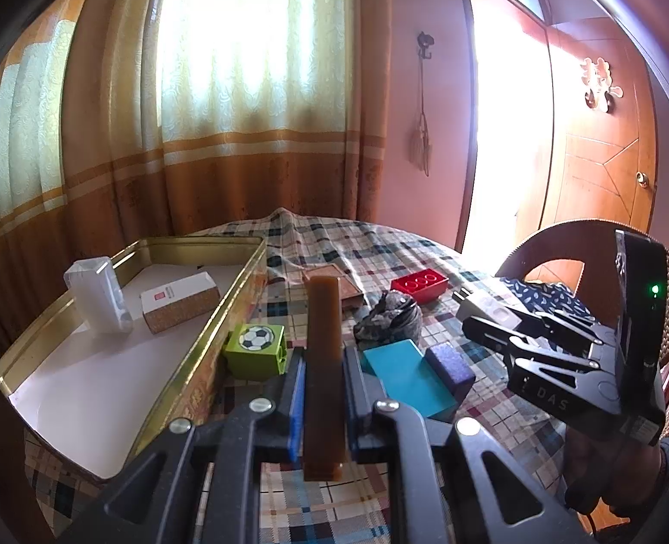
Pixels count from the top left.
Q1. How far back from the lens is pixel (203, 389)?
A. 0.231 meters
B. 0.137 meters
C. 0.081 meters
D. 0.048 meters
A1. B

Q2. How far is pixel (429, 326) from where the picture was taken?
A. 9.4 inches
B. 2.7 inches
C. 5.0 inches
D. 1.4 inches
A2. A

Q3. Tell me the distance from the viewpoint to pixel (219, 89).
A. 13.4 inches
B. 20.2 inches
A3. B

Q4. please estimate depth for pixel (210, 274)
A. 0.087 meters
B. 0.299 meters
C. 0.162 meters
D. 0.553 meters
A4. B

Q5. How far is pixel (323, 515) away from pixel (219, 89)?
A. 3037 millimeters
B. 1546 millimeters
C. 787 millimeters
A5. C

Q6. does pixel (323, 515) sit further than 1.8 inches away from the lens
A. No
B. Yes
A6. B

